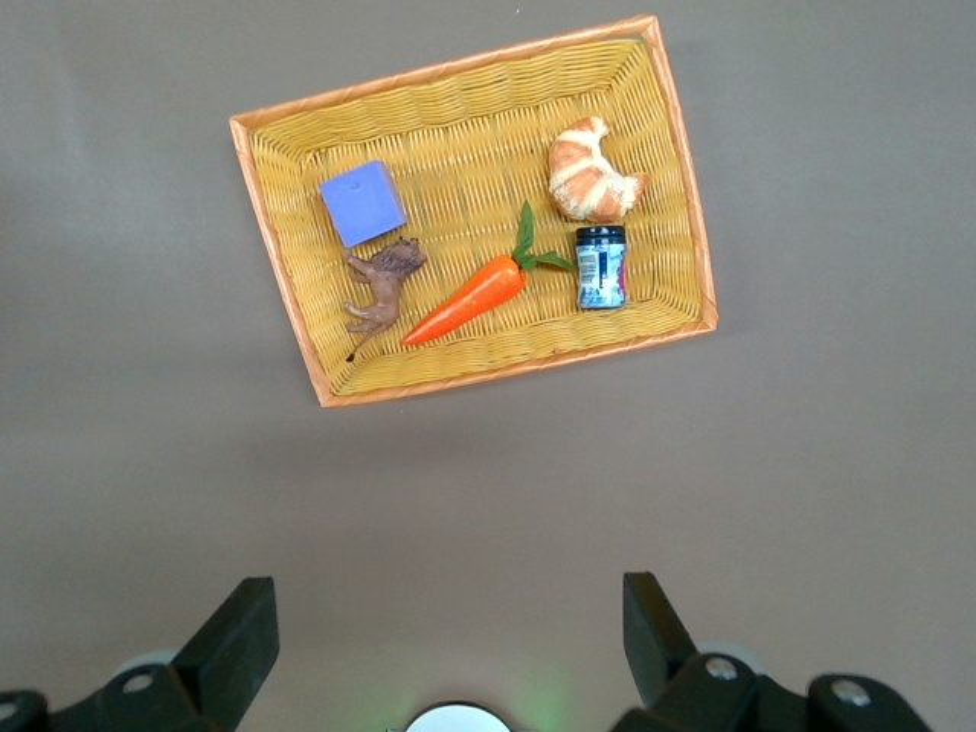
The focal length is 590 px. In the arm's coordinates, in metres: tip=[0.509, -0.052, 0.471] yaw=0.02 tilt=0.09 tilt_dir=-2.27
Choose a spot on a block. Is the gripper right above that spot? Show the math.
Block: at (363, 205)
Where the gripper would land: (500, 352)
Offset right in the picture ≈ -0.122 m
Offset up in the picture ≈ 0.139 m
Picture right, in the arm's axes = (cos(yaw), sin(yaw)) = (cos(0.02), sin(0.02)) = (1.000, 0.020)
Picture up, in the arm's axes = (-sin(yaw), cos(yaw)) = (-0.020, 1.000)
Move = offset right × picture right + offset up × picture up = -0.122 × (1.000, 0.020) + 0.139 × (-0.020, 1.000) = (-0.125, 0.137) m
Goal = tip + move = (0.509, -0.052) + (-0.125, 0.137) = (0.384, 0.085) m
Distance to move = √((-0.125)² + 0.137²) = 0.185 m
Lined up (within 0.02 m)? 0.185 ≥ 0.02, so no
